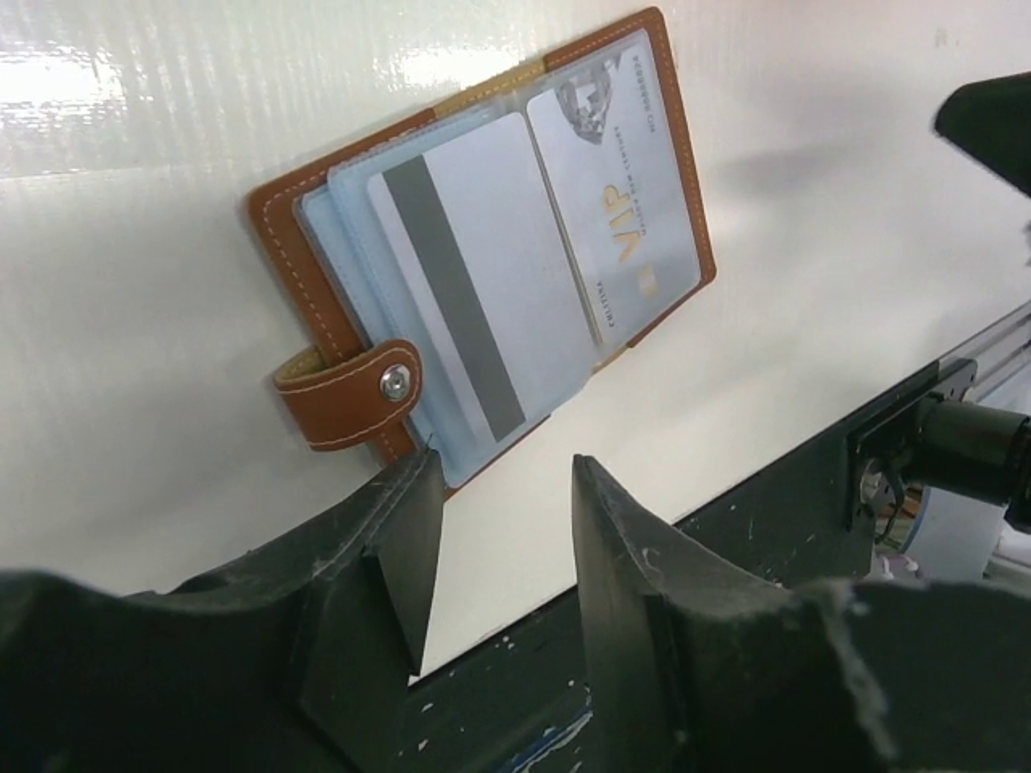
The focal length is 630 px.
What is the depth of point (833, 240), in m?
0.33
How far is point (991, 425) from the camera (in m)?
0.40
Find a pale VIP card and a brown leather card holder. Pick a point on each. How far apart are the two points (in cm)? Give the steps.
Pale VIP card: pixel (621, 179), depth ≈ 21.3 cm
Brown leather card holder: pixel (347, 395), depth ≈ 15.5 cm
Gap in the image plane ≈ 10.6 cm
Depth gap = 21.3 - 15.5 = 5.8 cm
Straight-line distance = √(gap in the image plane² + depth gap²) = √(10.6² + 5.8²) = 12.1 cm
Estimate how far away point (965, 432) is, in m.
0.40
